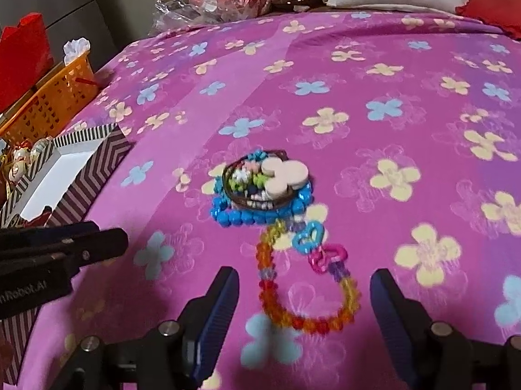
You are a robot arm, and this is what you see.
Input: how wide would u say the white mouse-shaped charm at x=287, y=173 is
Output: Somewhere near 2.9cm.
Input: Of the pink heart-shaped pendant at x=320, y=256 and the white mouse-shaped charm at x=287, y=173, which lies nearer to the camera?
Output: the pink heart-shaped pendant
Input: How far into the scene is the pink flowered bedspread at x=515, y=183, counting from the camera?
Output: 17.1cm.
